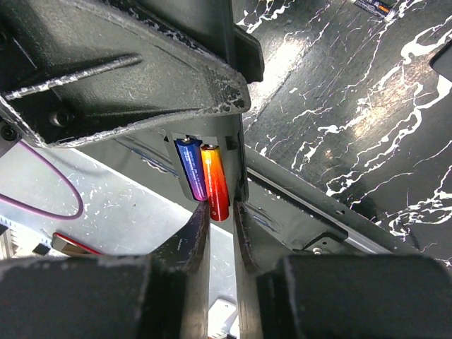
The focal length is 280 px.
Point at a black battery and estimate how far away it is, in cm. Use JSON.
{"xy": [382, 10], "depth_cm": 22.2}
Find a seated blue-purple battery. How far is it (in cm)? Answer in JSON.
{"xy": [188, 146], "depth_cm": 12.1}
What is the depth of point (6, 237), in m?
0.670
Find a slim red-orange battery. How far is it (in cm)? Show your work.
Pixel: (212, 165)
Endpoints: (205, 184), (225, 181)
Span in pixels = sqrt((225 - 205)^2 + (184 - 181)^2) = 20 px
Physical span ≈ 1.0 cm
Depth = focal length * physical span / span in pixels = 280 * 1.0 / 20 = 14.0 cm
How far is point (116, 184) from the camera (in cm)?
45.0
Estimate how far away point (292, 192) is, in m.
0.389
